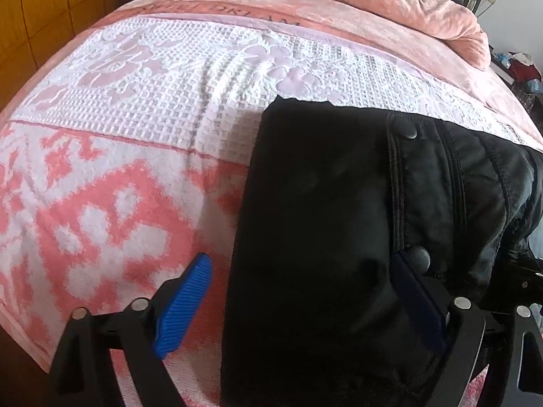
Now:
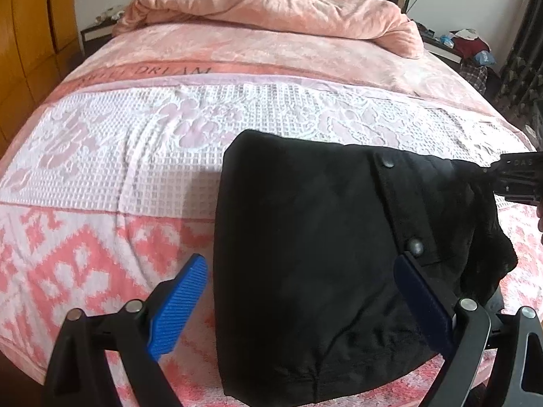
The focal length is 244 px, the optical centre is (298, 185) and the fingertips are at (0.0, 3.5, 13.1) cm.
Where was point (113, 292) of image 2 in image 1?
[172, 260]
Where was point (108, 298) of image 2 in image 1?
[163, 267]
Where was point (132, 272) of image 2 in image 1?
[208, 235]
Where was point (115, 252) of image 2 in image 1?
[183, 204]
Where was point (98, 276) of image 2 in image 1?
[150, 233]
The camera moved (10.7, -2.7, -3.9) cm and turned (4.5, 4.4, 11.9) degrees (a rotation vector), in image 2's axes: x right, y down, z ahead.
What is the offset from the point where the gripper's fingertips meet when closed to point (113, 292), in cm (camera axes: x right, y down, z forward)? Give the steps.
In image 1: (172, 260)
Lens distortion: too large to triangulate
Estimated depth ≈ 18.3 cm
Right of the camera ≈ -19.6 cm
Down from the camera ≈ 11.4 cm
From the fingertips = (right, down, depth) - fingertips = (-19.6, 11.4, 18.3) - (0.0, 3.5, 13.1) = (-19.6, 7.9, 5.2) cm
Would the fingertips close on that exact spot? no
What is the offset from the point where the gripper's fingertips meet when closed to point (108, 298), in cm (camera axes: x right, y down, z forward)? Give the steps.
In image 1: (163, 267)
Lens distortion: too large to triangulate
Estimated depth ≈ 17.7 cm
Right of the camera ≈ -20.2 cm
Down from the camera ≈ 12.0 cm
From the fingertips = (right, down, depth) - fingertips = (-20.2, 12.0, 17.7) - (0.0, 3.5, 13.1) = (-20.2, 8.5, 4.6) cm
Would the fingertips close on that exact spot? no
